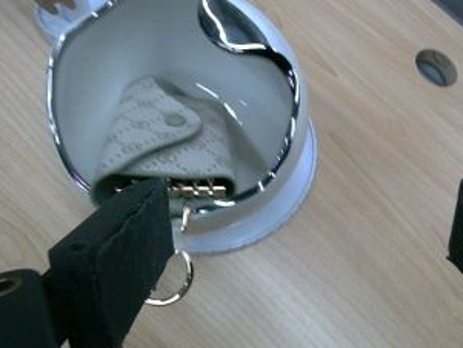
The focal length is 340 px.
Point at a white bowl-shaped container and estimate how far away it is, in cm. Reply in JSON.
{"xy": [186, 37], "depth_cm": 20.6}
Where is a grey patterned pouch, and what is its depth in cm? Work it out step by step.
Position in the image: (166, 140)
Edges: (109, 135), (232, 174)
Span in pixels = sqrt((232 - 109)^2 + (174 - 135)^2) = 129 px
Physical span ≈ 6.2 cm
Distance from the camera = focal length * physical span / span in pixels = 340 * 6.2 / 129 = 16.3 cm
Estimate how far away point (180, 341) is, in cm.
20.3
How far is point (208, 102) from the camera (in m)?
0.221
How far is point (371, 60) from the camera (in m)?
0.332
